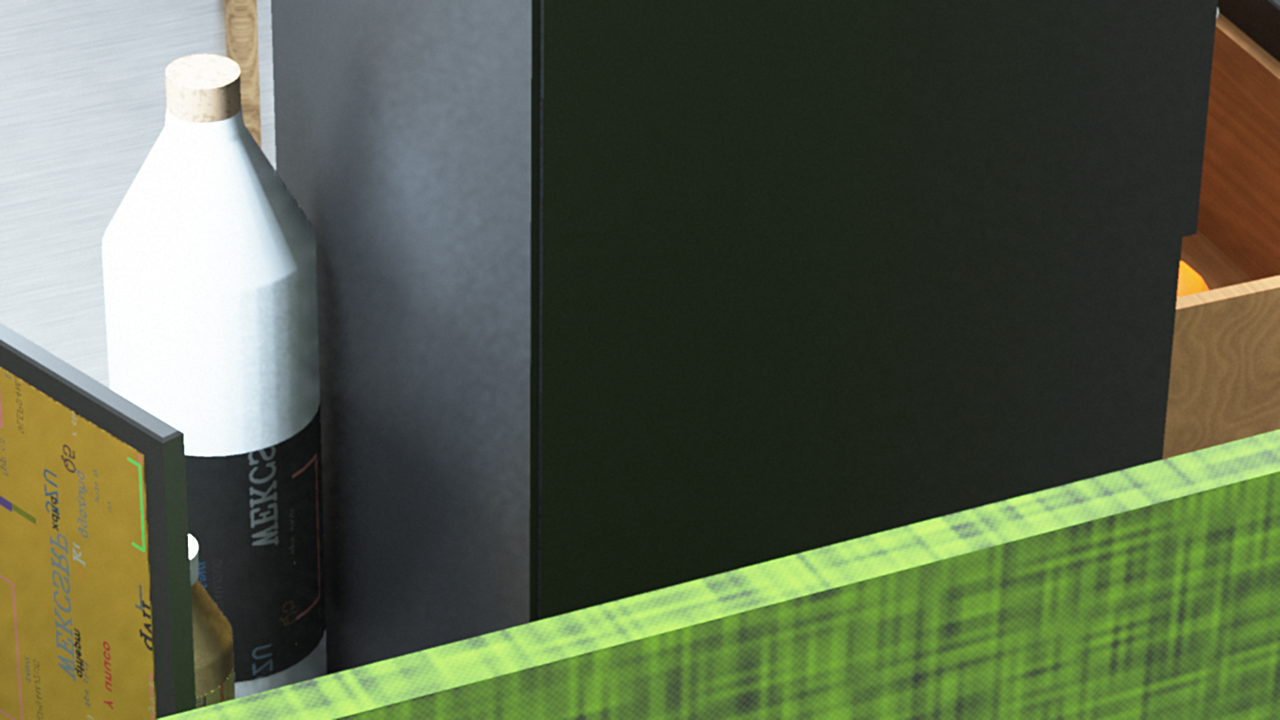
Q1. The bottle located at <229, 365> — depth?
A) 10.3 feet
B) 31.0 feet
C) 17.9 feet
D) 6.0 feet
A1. D)

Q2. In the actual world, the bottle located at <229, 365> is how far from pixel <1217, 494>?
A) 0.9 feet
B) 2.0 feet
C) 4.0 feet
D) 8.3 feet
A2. B)

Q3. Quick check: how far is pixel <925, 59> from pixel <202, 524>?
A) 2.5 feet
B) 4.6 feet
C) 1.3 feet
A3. C)

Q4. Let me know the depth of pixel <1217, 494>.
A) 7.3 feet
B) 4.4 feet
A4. B)

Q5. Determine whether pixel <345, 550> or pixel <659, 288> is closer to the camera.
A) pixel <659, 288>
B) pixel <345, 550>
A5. A)

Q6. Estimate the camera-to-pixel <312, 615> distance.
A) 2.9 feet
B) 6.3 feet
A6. B)

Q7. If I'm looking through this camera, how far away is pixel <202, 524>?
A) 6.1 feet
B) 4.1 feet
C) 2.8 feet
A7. A)

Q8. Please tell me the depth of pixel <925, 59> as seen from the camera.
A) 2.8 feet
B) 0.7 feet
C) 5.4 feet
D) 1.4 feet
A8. C)

